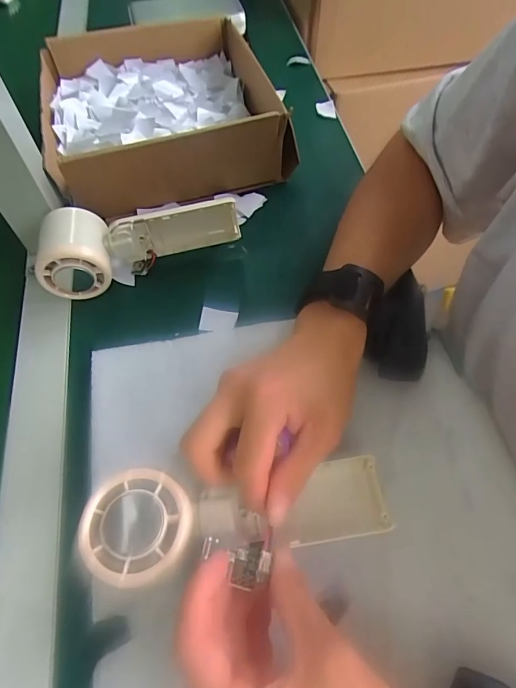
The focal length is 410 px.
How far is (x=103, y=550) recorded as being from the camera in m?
0.20

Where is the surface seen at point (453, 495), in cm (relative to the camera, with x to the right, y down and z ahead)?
(12.5, 9.7, 26.3)

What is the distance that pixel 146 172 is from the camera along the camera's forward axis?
1.188 feet

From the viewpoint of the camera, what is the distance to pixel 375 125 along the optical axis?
2.309 ft

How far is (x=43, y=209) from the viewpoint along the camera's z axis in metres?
0.34

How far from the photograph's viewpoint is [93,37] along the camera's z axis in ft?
1.41

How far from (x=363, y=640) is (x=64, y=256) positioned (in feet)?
1.05

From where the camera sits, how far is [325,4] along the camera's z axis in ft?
2.09

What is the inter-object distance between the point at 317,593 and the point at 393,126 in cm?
73.8

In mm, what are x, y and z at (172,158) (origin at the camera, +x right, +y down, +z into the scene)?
(-74, -162, 359)

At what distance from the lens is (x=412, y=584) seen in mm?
243

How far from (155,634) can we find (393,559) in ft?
0.47

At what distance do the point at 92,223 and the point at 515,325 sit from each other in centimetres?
32.4

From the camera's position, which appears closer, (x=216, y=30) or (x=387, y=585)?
(x=387, y=585)

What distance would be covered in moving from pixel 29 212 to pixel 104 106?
0.16 metres

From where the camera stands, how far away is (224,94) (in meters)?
0.45

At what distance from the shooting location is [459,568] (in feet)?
0.80

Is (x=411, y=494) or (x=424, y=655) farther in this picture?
(x=411, y=494)

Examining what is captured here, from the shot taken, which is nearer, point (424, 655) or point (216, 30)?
point (424, 655)

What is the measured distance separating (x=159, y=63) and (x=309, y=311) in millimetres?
358

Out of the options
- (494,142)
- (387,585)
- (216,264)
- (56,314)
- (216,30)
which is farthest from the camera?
(216,30)

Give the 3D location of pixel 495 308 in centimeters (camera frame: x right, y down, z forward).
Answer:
(15.3, -2.3, 26.5)

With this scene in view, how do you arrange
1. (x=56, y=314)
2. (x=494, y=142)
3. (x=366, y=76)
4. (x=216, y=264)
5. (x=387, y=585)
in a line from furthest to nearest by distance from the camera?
(x=366, y=76) > (x=216, y=264) > (x=56, y=314) > (x=494, y=142) > (x=387, y=585)
